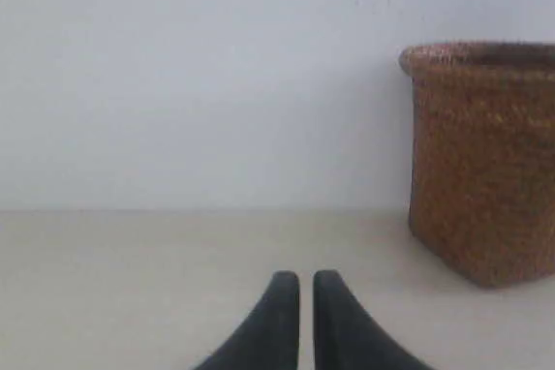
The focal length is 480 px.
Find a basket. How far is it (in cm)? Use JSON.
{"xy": [515, 124], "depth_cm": 44.0}
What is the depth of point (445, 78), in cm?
45.6
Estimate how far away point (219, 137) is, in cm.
65.1
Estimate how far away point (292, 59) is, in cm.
61.1
